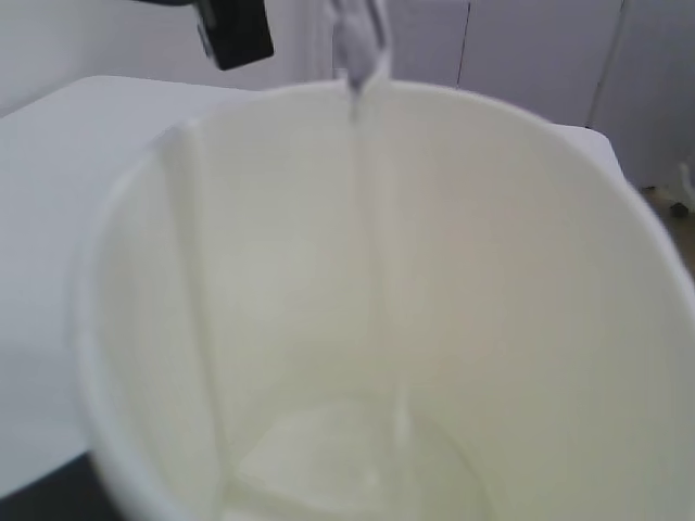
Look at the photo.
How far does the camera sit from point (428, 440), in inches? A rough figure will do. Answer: About 10in from the camera.
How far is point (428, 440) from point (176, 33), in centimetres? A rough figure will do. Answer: Roughly 74cm.
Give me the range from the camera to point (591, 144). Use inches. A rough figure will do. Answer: Depth: 21in.
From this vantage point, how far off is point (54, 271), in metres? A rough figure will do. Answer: The camera is 0.35m from point (54, 271).
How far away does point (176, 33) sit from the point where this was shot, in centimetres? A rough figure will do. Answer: Somewhere near 80cm.
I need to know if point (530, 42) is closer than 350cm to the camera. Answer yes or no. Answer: Yes
